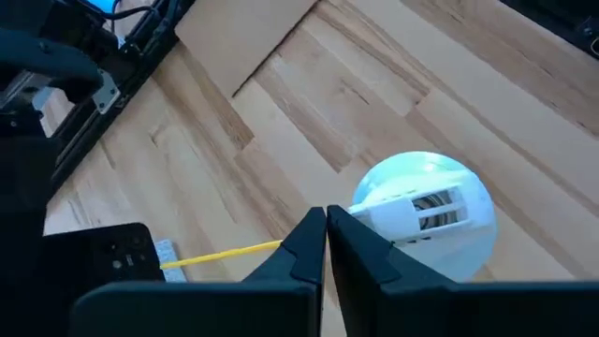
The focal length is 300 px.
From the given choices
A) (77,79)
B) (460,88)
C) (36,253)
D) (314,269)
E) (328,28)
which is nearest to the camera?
(314,269)

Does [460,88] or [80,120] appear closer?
[460,88]

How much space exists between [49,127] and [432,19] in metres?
0.66

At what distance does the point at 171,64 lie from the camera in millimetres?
451

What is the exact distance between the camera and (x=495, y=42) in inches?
11.03

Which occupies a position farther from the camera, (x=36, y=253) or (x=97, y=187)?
(x=97, y=187)

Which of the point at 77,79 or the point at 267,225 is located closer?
the point at 77,79

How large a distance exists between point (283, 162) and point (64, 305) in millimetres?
230

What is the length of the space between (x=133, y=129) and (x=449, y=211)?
484 mm

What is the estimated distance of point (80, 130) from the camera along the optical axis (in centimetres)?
50.4

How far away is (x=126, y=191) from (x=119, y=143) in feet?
0.27

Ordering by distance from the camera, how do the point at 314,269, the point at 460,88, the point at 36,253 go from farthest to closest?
the point at 460,88
the point at 36,253
the point at 314,269

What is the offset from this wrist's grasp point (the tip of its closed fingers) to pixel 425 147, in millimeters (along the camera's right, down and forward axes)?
(111, -42, 186)

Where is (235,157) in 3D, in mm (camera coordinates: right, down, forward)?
(-84, -17, 384)

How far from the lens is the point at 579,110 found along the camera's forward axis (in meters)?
0.25

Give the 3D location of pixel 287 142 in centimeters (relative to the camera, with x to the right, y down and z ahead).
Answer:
(-1.6, -3.3, 35.6)

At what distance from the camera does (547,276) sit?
246 mm

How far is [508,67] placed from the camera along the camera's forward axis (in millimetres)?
273

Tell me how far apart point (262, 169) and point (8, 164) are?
23.0 centimetres

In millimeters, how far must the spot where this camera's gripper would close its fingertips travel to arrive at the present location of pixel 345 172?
219

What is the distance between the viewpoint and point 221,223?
380 mm

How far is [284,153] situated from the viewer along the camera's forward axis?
0.36 metres

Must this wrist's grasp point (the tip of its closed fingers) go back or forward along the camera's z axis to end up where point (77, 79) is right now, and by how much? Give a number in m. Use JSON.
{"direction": "forward", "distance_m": 0.044}

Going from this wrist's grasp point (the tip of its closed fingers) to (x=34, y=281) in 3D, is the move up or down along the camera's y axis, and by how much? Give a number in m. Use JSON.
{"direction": "down", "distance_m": 0.049}

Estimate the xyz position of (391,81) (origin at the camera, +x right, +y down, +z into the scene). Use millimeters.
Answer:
(94, -93, 316)

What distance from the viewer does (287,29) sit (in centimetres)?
37.3

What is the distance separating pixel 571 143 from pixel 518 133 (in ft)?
0.12
